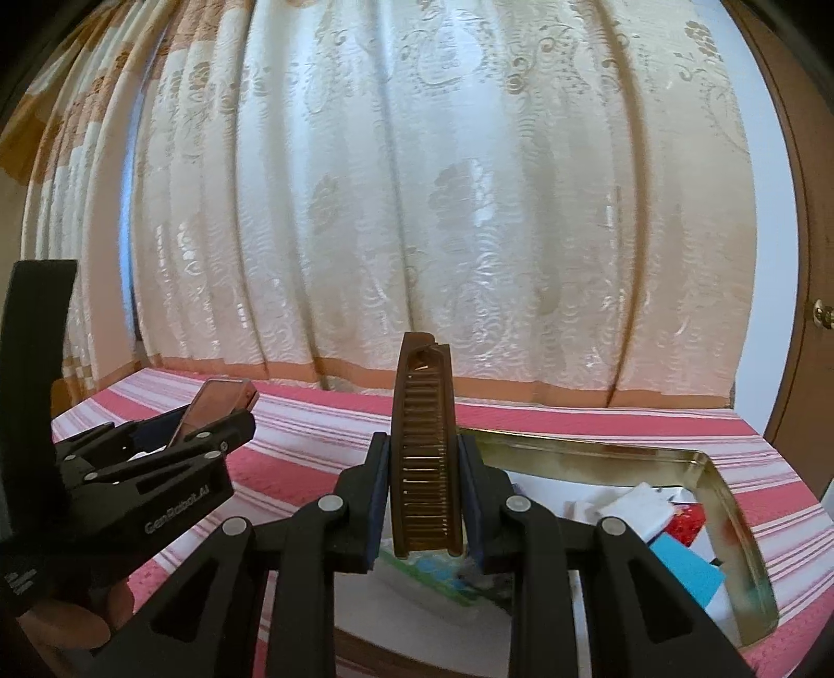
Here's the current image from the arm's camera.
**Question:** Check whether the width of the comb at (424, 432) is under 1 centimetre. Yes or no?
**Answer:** no

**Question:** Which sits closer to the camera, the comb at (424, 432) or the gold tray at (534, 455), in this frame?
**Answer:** the comb

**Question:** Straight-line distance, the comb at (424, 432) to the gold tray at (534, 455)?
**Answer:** 0.179 metres

